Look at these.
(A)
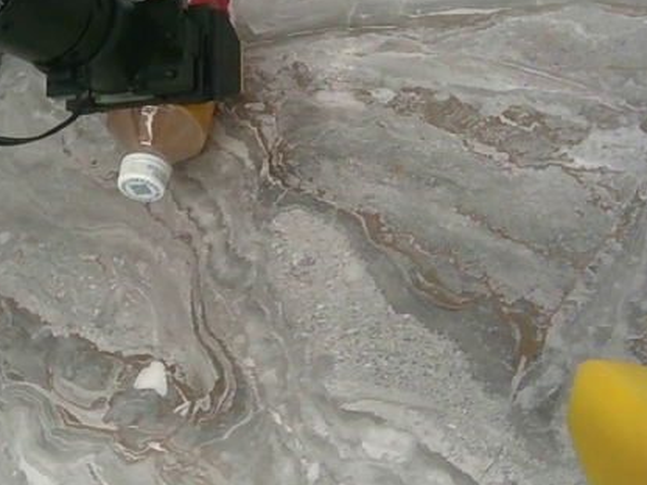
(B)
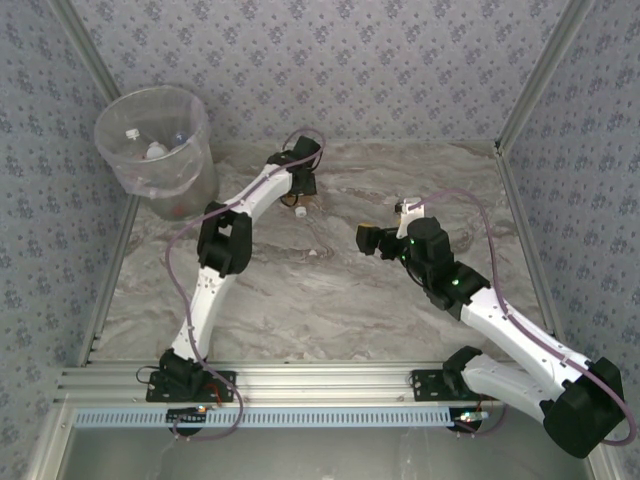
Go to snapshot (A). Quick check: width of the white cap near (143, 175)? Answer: 3.2 centimeters
